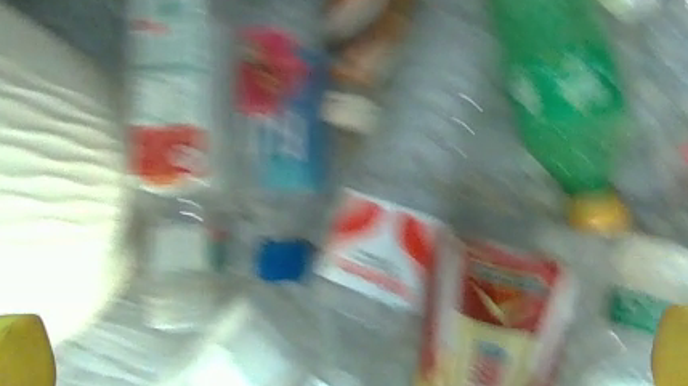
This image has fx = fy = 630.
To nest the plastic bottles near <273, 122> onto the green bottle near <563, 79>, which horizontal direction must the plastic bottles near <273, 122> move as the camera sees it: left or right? right
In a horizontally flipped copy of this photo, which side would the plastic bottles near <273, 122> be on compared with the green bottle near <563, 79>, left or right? right
